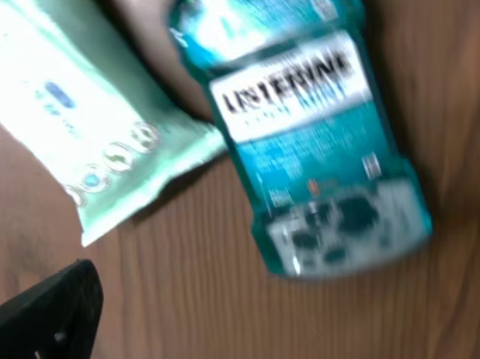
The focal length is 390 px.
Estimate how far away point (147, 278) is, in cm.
21.4
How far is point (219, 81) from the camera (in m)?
0.152
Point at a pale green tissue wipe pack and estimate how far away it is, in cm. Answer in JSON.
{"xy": [13, 32], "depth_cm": 15.3}
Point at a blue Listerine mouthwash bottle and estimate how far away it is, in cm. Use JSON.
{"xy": [268, 20], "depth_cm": 14.2}
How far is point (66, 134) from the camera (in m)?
0.165
